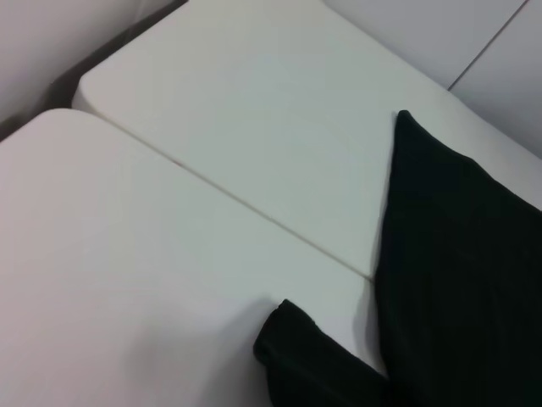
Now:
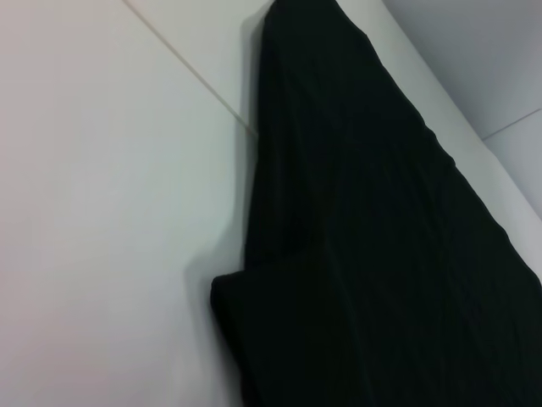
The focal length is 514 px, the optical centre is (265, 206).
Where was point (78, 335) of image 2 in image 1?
out of view
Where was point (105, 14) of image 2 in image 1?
[291, 254]
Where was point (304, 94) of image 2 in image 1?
[442, 248]
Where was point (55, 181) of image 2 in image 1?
out of view
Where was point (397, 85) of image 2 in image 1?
[514, 194]
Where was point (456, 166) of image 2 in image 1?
out of view
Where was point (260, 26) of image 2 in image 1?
[387, 199]
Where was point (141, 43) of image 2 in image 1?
[319, 266]
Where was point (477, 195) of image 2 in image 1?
out of view
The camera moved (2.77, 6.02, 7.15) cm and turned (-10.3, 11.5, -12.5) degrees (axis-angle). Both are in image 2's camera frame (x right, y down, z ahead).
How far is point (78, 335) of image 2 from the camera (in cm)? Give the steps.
Match in image 1: out of view, so can't triangulate
Estimated depth ≈ 16.3 cm
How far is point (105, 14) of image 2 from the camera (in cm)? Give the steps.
Match in image 1: (291, 254)
Lens distortion: small
Without the rotation = (291, 254) rotated by (10.3, -11.5, 12.5) degrees = (187, 155)
Parallax in y = 155 - 14 = 141 px
Pixels from centre = 155 - 206 = -51 px
Depth = (focal length * move down - pixels from centre * move ahead) / parallax = (514 * 6.02 - (-51) * 7.15) / 141 = (3094.28 - (-364.65)) / 141 = 3458.93 / 141 = 24.5 cm
